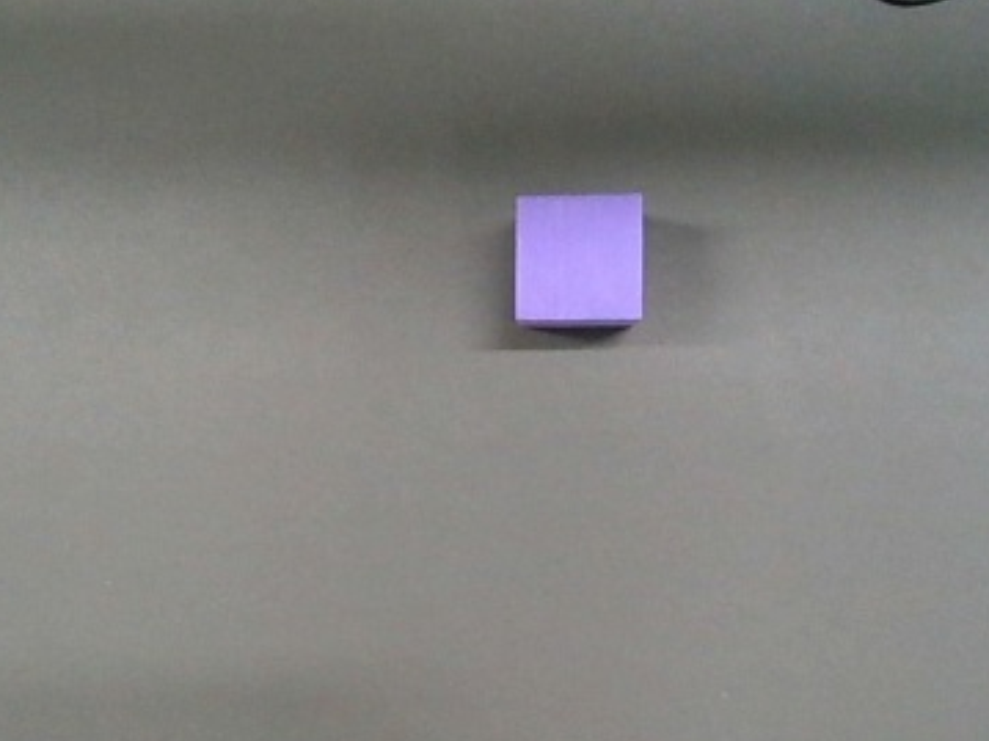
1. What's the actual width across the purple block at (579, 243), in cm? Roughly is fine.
About 6 cm.
